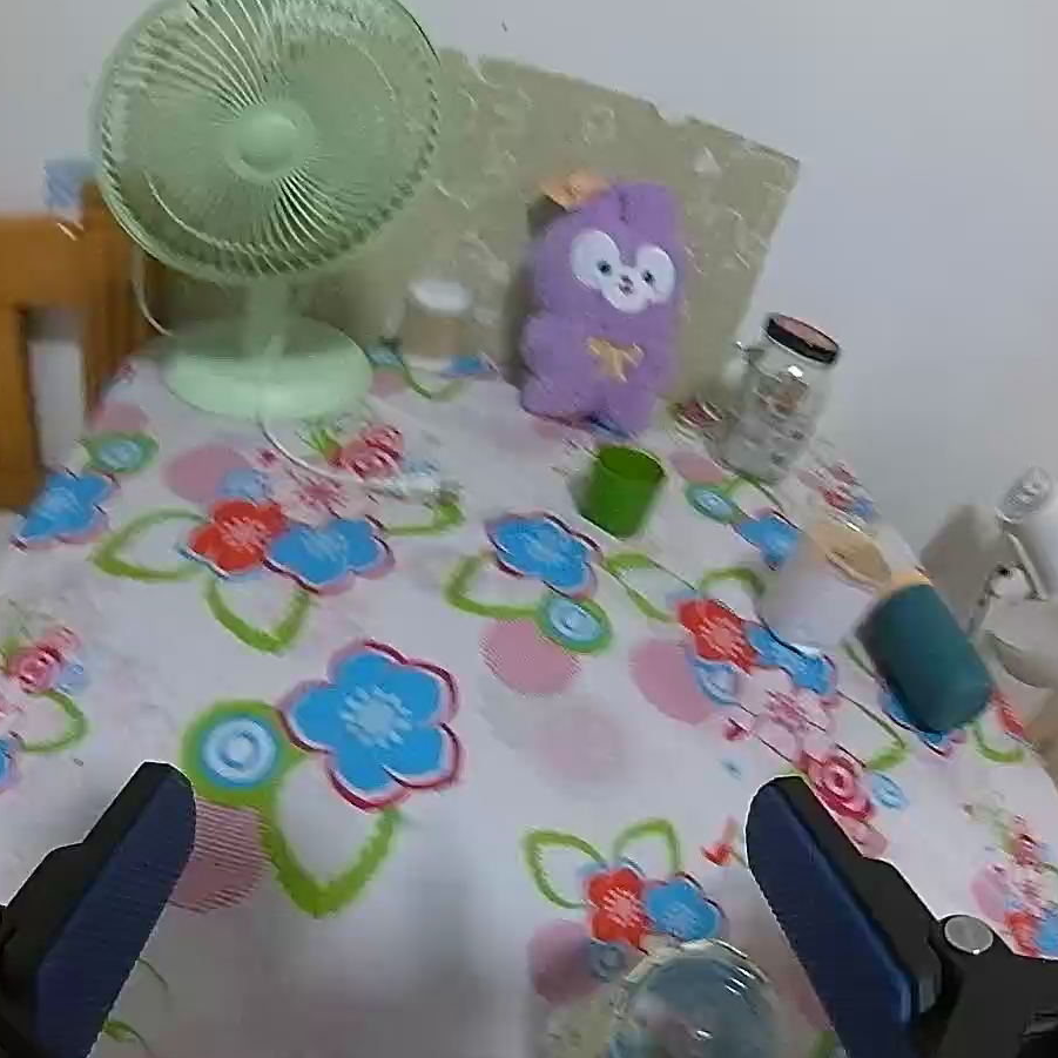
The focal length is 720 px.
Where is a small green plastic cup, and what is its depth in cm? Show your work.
Pixel: (625, 477)
Edges: (586, 472), (651, 505)
Size in the image = sqrt((651 - 586)^2 + (505 - 472)^2) = 73 px
Real size ≈ 4.9 cm
Depth = focal length * real size / size in the image = 720 * 4.9 / 73 = 48.3 cm
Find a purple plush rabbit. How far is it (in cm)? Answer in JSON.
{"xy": [606, 264], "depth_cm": 55.0}
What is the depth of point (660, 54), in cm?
49.2
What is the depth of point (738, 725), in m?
0.379
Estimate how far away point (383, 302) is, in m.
0.635
